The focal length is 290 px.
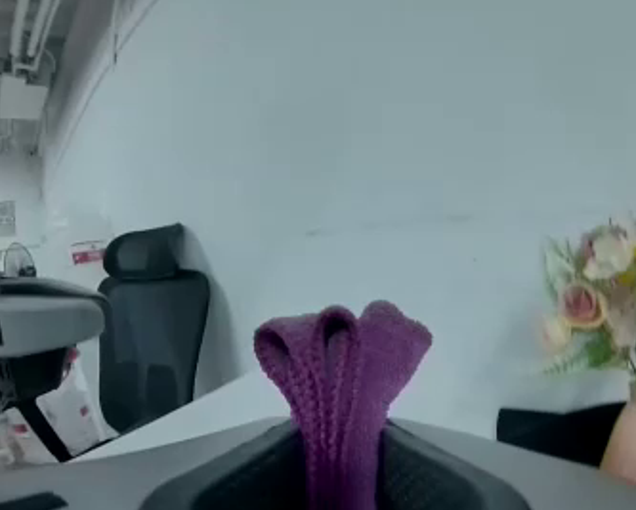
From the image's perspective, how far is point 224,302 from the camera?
788mm

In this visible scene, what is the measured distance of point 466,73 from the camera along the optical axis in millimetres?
373

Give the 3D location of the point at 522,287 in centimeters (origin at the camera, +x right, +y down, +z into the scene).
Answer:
(29.7, 4.5, 35.9)

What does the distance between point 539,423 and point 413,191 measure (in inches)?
16.16

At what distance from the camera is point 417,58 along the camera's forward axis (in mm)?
416

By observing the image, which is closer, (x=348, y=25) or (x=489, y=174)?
(x=489, y=174)

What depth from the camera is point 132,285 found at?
0.88 m

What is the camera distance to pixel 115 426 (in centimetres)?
79.1

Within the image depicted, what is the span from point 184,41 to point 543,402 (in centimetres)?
133.3

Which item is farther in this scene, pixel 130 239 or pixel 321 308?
pixel 130 239

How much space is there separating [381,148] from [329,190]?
12.6 centimetres

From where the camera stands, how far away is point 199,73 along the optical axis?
2.531ft

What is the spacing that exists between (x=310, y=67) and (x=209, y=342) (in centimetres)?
79.4

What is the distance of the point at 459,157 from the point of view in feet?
1.30

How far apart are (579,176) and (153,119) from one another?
4.034 ft

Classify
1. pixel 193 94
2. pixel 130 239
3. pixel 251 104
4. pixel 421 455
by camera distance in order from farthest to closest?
pixel 130 239
pixel 193 94
pixel 251 104
pixel 421 455

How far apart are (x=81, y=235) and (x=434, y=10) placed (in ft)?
5.42

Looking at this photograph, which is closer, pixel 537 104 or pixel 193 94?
pixel 537 104

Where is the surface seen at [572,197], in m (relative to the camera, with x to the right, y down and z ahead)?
(0.344, -0.085, 0.308)

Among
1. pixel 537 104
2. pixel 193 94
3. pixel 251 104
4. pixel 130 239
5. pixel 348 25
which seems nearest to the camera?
pixel 537 104

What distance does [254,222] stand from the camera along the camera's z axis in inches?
26.62

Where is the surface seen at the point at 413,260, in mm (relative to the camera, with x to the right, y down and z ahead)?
(157, 9, 459)

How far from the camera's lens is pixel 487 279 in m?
0.39
